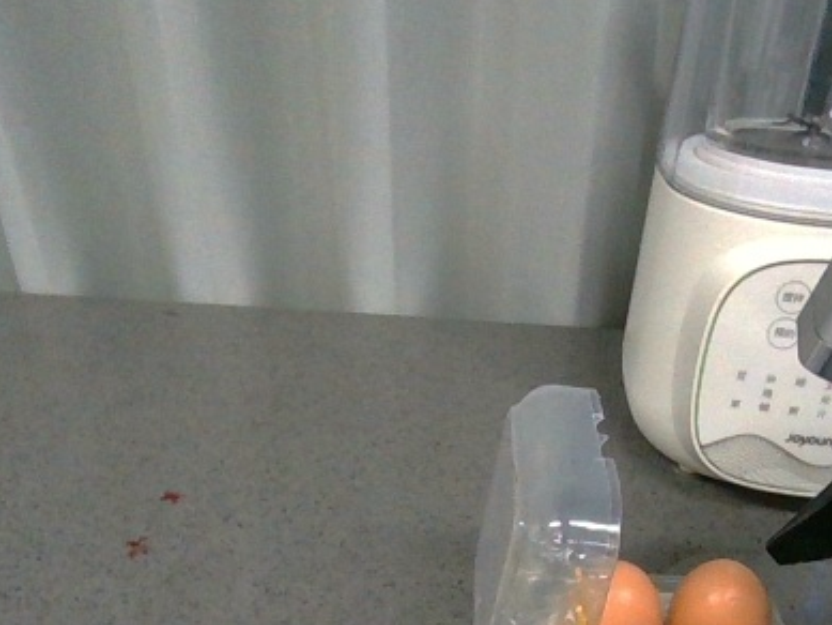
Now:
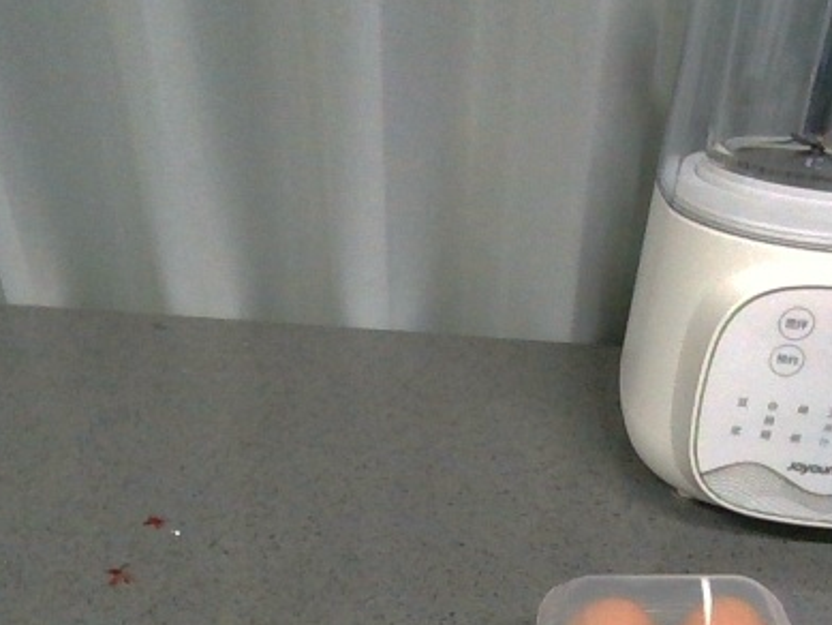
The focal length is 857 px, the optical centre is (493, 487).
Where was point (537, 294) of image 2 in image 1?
[541, 279]
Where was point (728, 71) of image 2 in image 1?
[726, 54]
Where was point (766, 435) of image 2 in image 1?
[765, 408]
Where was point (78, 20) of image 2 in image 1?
[90, 12]
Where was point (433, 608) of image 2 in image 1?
[441, 577]
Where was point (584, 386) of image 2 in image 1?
[588, 368]
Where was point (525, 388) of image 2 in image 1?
[529, 370]
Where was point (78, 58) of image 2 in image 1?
[90, 50]
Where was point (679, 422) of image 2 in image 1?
[680, 397]
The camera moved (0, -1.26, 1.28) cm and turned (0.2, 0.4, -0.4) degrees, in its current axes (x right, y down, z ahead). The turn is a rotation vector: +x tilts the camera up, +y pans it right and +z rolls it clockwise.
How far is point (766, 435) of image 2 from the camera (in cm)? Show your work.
In image 1: (765, 408)
Lens distortion: small
Without the rotation = (765, 408) rotated by (-0.2, -0.4, 0.4) degrees = (759, 413)
Parallax in y = 413 - 435 = -22 px
Pixels from centre = 413 - 487 = -74 px
Depth = (focal length × move down - pixels from centre × move ahead) / parallax = (857 × (-1.26) - (-74) × 1.28) / (-22) = (-1079.82 - (-94.72)) / (-22) = -985.1 / (-22) = 44.8 cm
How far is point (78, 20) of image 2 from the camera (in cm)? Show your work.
In image 1: (90, 12)
Lens distortion: small
Without the rotation = (90, 12) rotated by (-0.2, -0.4, 0.4) degrees = (87, 12)
Parallax in x = 87 - 78 = 9 px, too small to triangulate
Depth ≈ 59.5 cm
